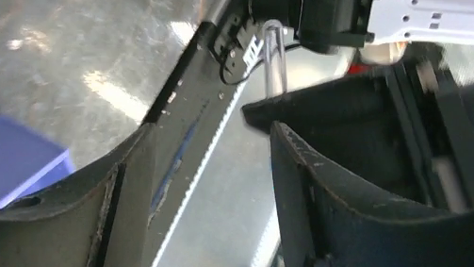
Measure the sideways offset of the lilac tray at [1, 161] from the jaws.
121 mm to the left
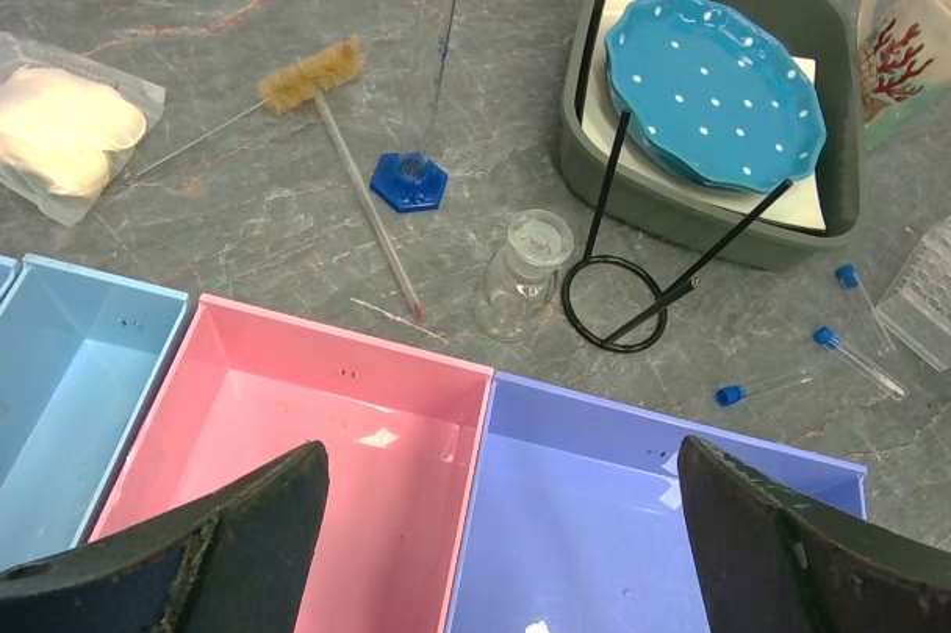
Measure the sideways offset of the light-blue tray at [88, 336] from the jaws.
235 mm to the left
